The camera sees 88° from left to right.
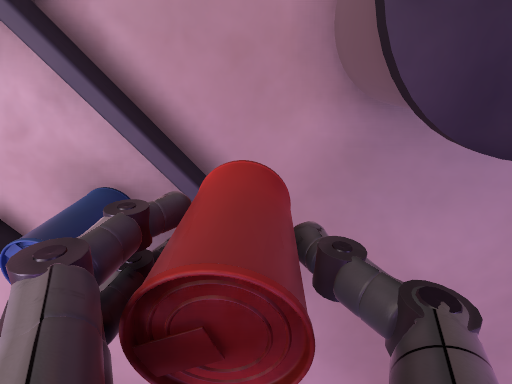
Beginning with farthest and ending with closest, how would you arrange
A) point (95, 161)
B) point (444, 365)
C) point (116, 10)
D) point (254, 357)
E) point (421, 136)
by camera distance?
point (95, 161)
point (421, 136)
point (116, 10)
point (254, 357)
point (444, 365)

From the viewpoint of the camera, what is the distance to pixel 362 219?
0.253 meters

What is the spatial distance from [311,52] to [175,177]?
0.141m

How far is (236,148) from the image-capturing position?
23.1 cm

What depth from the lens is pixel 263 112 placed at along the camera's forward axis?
218 mm

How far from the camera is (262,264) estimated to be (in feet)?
0.230

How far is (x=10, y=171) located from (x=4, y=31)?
0.120 m

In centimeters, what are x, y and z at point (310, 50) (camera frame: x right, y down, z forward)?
(4.1, -10.6, 19.9)

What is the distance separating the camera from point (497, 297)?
11.09 inches

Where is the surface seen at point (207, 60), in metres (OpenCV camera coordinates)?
(-0.037, -0.101, 0.205)

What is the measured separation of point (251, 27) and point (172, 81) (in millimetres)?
73

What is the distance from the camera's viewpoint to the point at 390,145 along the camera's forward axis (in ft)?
0.735

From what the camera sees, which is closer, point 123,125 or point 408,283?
point 408,283

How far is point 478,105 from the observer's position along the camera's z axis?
0.308 ft

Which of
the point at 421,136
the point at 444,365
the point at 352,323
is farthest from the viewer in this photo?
the point at 352,323

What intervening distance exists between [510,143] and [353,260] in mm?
74

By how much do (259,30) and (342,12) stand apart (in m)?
0.060

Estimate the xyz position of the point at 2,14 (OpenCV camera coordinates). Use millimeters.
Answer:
(-164, -115, 173)

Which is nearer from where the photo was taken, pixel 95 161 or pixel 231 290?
pixel 231 290

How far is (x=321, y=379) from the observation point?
34.9 centimetres

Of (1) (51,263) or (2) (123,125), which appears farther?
(2) (123,125)

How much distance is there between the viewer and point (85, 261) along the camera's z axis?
7.0cm

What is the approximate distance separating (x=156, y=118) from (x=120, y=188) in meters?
0.079
